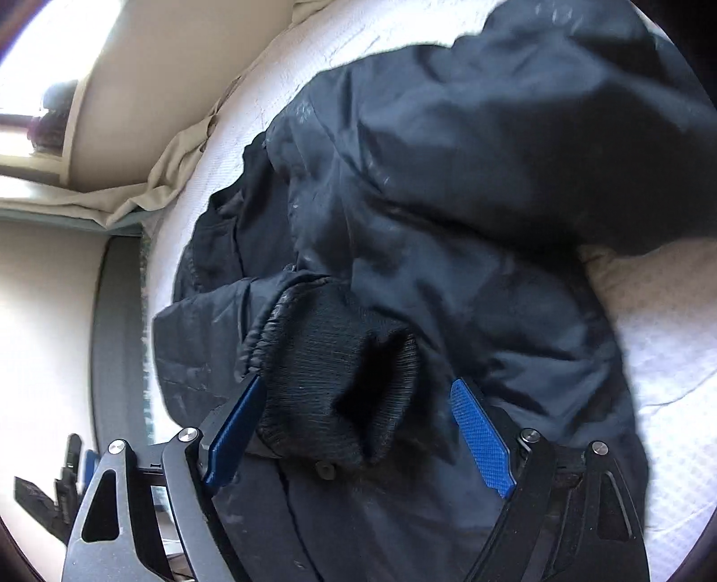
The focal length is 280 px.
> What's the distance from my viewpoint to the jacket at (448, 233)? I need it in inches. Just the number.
4.1
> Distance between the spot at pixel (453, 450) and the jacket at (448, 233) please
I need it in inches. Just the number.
3.4
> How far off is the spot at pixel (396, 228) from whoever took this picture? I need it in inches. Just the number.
4.9
